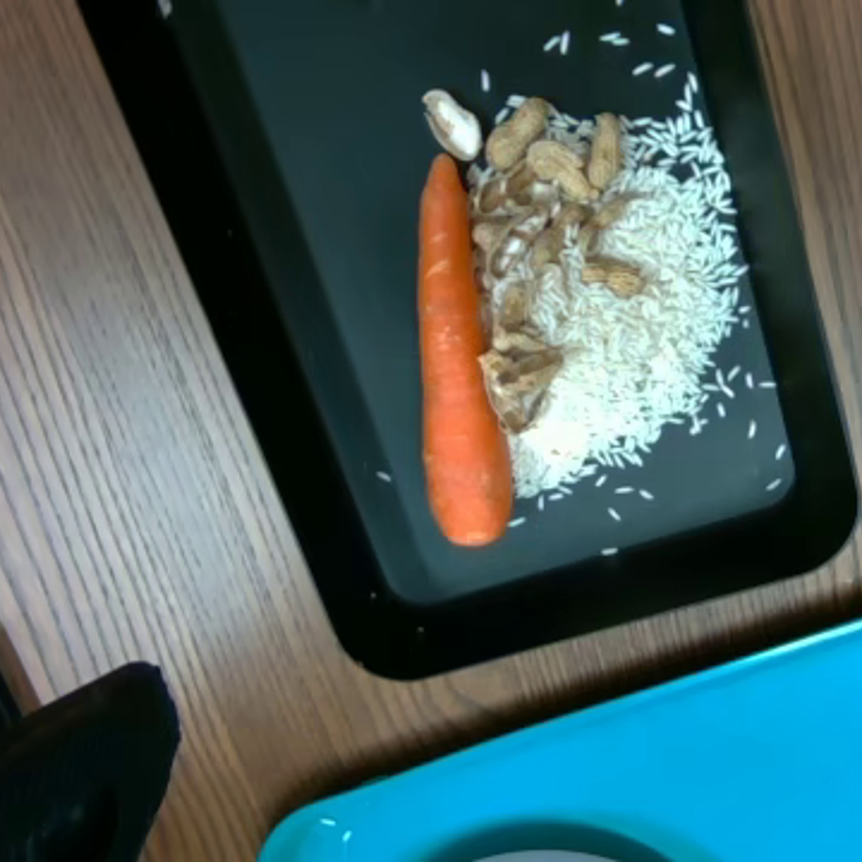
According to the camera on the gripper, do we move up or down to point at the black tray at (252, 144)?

Up in the wrist-cam view.

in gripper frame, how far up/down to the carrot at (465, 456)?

It's 53 mm down in the gripper's frame.

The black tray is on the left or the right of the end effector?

Looks like left.

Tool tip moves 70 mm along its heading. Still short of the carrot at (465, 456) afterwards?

yes

